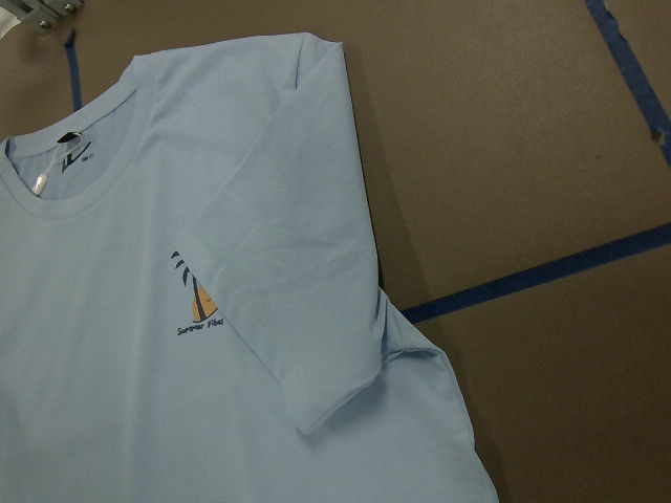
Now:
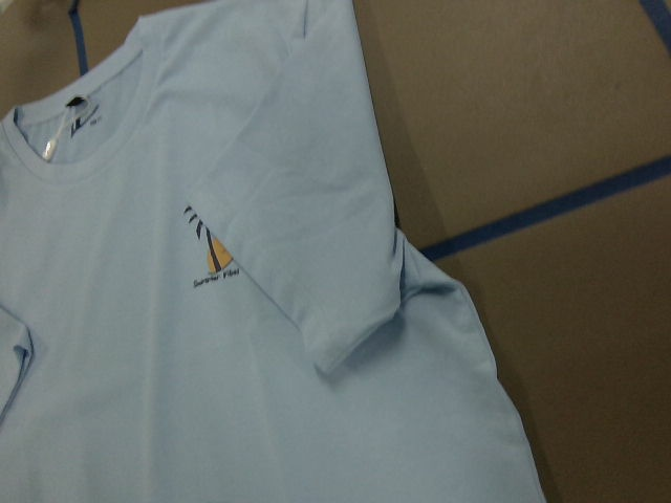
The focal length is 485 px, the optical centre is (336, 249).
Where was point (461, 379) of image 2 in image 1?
[440, 448]
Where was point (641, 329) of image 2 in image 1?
[618, 408]
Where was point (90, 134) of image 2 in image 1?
[81, 171]
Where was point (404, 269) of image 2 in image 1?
[386, 332]
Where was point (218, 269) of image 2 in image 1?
[203, 318]
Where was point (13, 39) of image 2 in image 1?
[8, 69]
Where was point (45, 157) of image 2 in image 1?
[35, 191]
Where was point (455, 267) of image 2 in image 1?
[437, 331]
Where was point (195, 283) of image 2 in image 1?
[179, 331]
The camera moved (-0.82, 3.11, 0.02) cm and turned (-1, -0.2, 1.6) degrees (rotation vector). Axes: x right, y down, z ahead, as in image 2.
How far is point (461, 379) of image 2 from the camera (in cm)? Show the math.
Match in image 1: (440, 448)
Lens distortion: small
With the camera's turn undone = (440, 448) rotated by (1, 0.2, -1.6) degrees = (446, 435)
Disparity in y = 435 - 379 = 56 px
Pixels from centre = 435 - 249 = 186 px
Depth = (focal length * move down - pixels from centre * move ahead) / disparity = (485 * 3.11 - 186 * 0.02) / 56 = (1508.35 - 3.72) / 56 = 1504.63 / 56 = 26.9 cm
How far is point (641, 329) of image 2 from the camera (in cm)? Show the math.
Match in image 1: (618, 408)
Lens distortion: small
With the camera's turn undone = (618, 408) rotated by (1, 0.2, -1.6) degrees = (623, 391)
Disparity in y = 391 - 329 = 62 px
Pixels from centre = 391 - 249 = 142 px
Depth = (focal length * move down - pixels from centre * move ahead) / disparity = (485 * 3.11 - 142 * 0.02) / 62 = (1508.35 - 2.84) / 62 = 1505.51 / 62 = 24.3 cm
